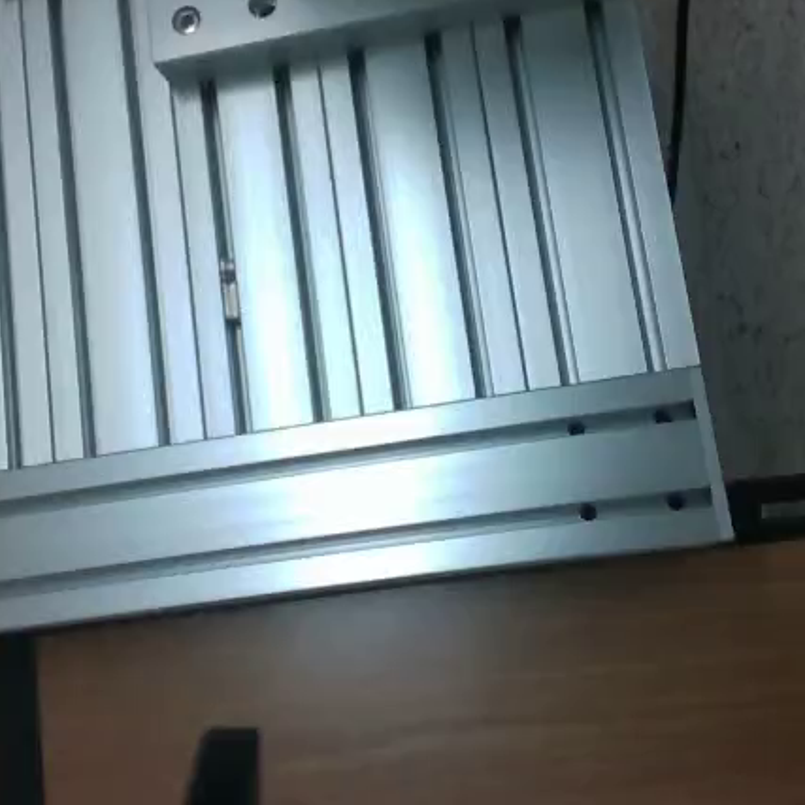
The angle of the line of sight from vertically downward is 14°.
